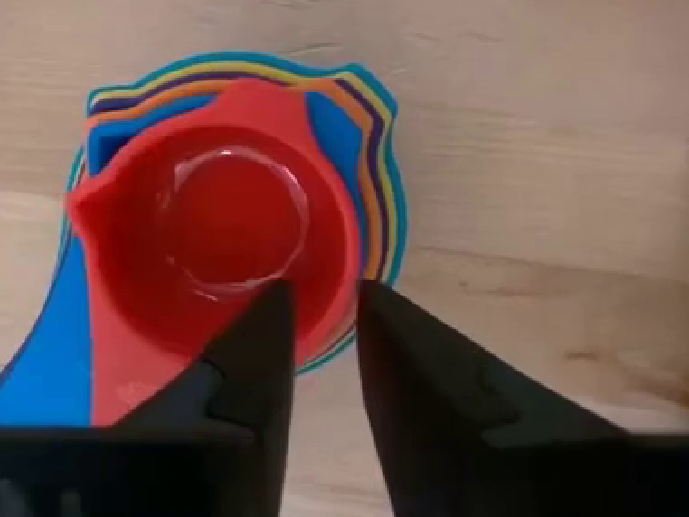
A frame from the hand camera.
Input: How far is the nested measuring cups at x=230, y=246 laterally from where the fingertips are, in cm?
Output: Left: 2.1 centimeters
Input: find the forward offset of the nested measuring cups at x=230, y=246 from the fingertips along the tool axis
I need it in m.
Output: 0.029 meters
